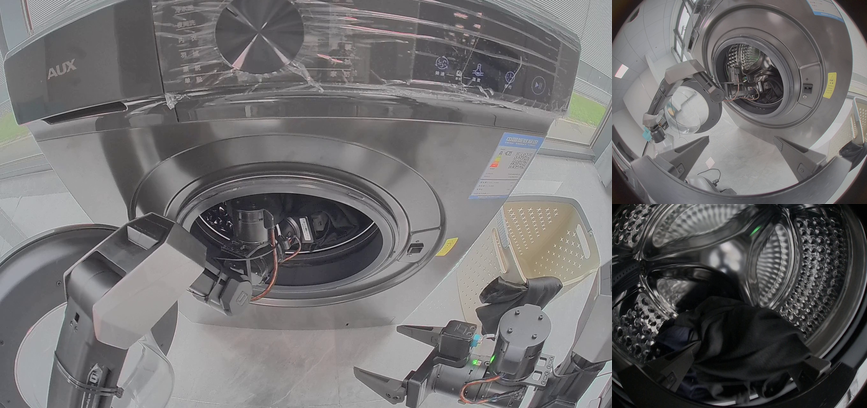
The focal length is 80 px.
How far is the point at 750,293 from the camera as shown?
0.650 feet

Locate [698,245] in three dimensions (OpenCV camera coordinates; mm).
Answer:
(-79, -118, 107)

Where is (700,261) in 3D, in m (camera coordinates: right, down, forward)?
(-0.078, -0.091, 0.126)

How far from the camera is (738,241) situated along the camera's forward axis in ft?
0.388

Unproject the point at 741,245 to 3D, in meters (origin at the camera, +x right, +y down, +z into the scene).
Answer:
(0.005, -0.121, 0.126)

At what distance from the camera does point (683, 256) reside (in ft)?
0.370

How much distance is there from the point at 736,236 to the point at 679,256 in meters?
0.123

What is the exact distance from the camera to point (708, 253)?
121 mm

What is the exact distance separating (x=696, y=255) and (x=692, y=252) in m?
0.010

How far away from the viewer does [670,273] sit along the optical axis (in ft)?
0.419

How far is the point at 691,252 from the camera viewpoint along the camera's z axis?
112mm

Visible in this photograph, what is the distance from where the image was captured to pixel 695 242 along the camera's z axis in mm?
103

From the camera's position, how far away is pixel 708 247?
4.51 inches

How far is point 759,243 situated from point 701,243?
0.123 m

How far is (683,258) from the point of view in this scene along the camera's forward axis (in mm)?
116
